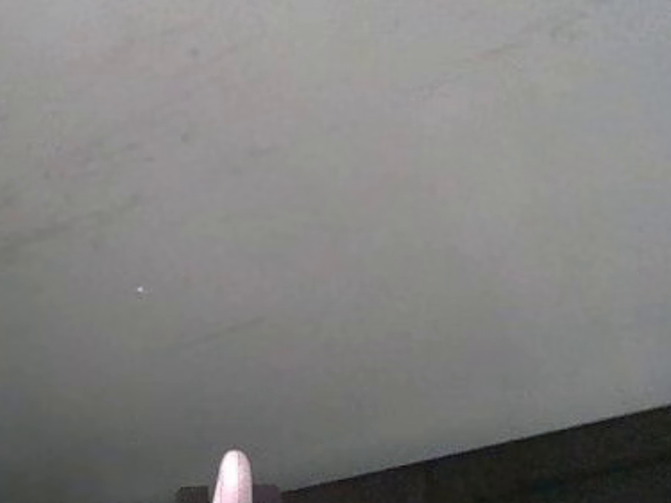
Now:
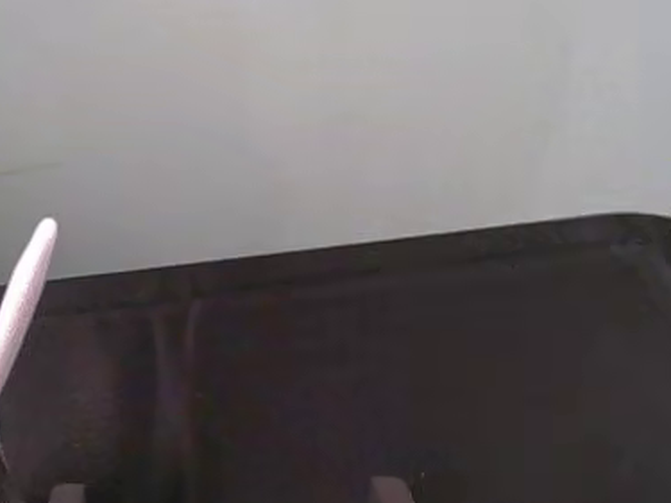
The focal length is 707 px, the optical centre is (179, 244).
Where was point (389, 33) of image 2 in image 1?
[600, 118]
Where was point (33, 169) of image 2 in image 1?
[242, 326]
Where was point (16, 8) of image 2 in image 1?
[200, 185]
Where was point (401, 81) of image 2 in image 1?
[626, 163]
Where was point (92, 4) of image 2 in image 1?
[272, 165]
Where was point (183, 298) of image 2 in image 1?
out of view
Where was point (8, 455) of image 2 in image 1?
out of view
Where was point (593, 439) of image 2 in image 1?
out of view
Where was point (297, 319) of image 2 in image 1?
out of view
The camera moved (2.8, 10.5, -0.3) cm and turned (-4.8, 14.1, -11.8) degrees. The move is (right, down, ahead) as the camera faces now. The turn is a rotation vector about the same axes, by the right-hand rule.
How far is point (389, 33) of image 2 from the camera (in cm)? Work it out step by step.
Match in image 1: (600, 118)
Lens distortion: small
With the camera's turn undone = (600, 118) rotated by (4.8, -14.1, 11.8) degrees = (416, 137)
Disparity in y = 137 - 33 = 104 px
Pixels from centre = 137 - 244 = -107 px
Depth = (focal length × move down - pixels from centre × move ahead) / disparity = (707 × 10.5 - (-107) × (-0.3)) / 104 = (7423.5 - 32.1) / 104 = 7391.4 / 104 = 71.1 cm
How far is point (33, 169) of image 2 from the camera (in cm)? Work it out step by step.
Match in image 1: (242, 326)
Lens distortion: small
With the camera's turn undone = (242, 326) rotated by (4.8, -14.1, 11.8) degrees = (56, 260)
Disparity in y = 260 - 169 = 91 px
Pixels from centre = 260 - 244 = 16 px
Depth = (focal length × move down - pixels from centre × move ahead) / disparity = (707 × 10.5 - 16 × (-0.3)) / 91 = (7423.5 - (-4.8)) / 91 = 7428.3 / 91 = 81.6 cm
